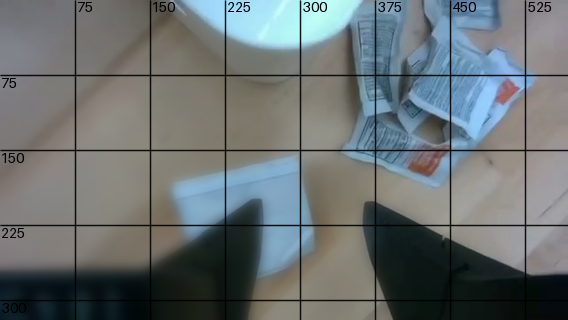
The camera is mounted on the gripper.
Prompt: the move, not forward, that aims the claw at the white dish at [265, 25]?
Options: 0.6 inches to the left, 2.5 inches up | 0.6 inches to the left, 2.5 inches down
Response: 0.6 inches to the left, 2.5 inches up

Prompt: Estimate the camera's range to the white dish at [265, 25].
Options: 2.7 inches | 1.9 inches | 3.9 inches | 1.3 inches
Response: 2.7 inches

